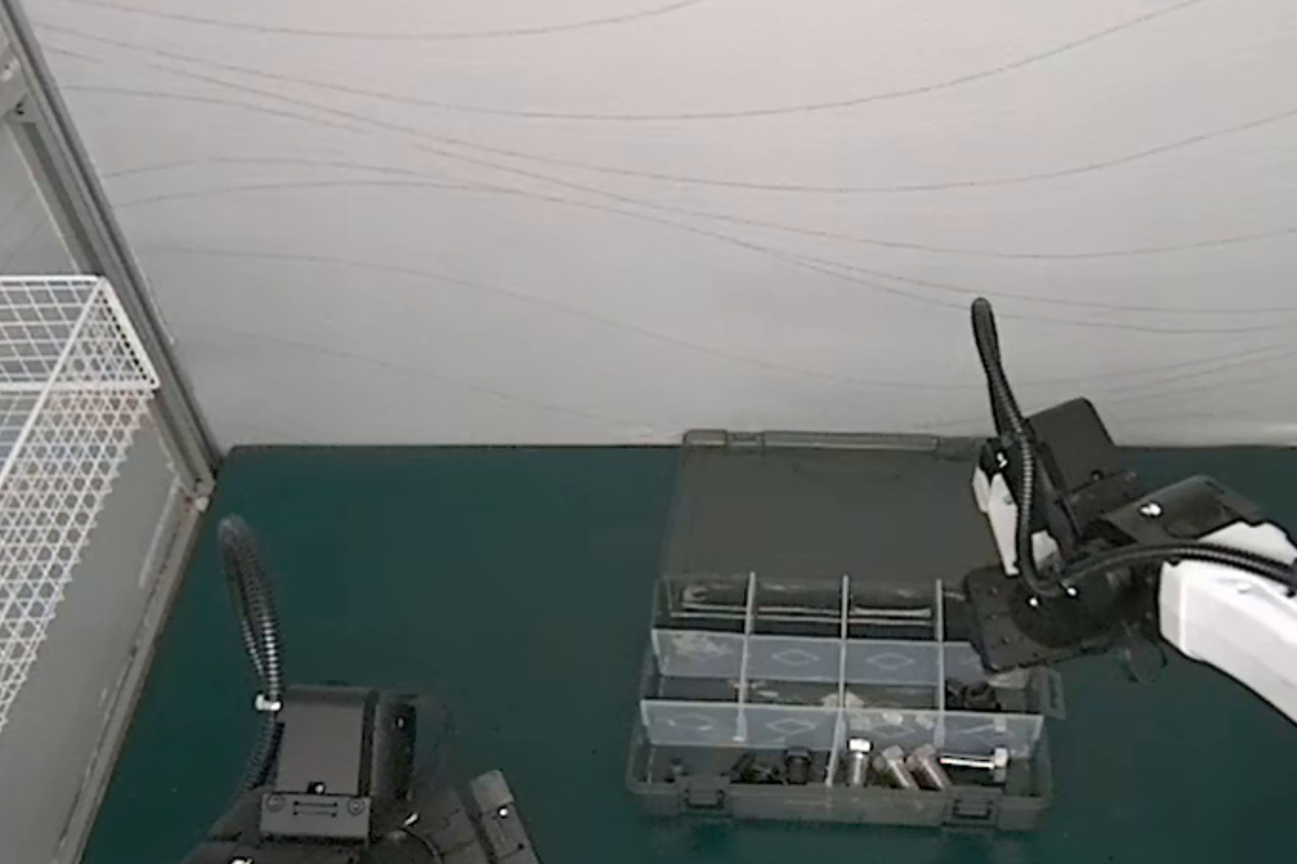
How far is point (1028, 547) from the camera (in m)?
0.77
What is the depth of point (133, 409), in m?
0.81
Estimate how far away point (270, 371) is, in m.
1.20
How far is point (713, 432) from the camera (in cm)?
126.7
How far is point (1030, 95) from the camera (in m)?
1.00
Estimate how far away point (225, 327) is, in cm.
118.2
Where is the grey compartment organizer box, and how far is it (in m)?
(794, 665), 1.061 m
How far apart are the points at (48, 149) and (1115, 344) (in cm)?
84.6
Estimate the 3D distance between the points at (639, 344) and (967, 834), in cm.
50.3
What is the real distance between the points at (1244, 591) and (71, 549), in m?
0.60
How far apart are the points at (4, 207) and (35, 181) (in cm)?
3.6
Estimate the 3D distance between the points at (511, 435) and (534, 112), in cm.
34.1
